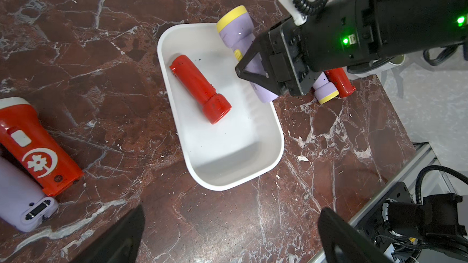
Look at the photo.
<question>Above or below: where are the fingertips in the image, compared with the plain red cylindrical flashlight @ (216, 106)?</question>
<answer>below</answer>
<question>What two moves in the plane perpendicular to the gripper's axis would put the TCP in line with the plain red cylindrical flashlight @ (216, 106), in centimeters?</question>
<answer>left 2.3 centimeters; down 3.4 centimeters</answer>
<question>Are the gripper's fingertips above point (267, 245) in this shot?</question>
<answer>yes</answer>
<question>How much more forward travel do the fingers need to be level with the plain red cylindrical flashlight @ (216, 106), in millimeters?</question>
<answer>208 millimeters</answer>
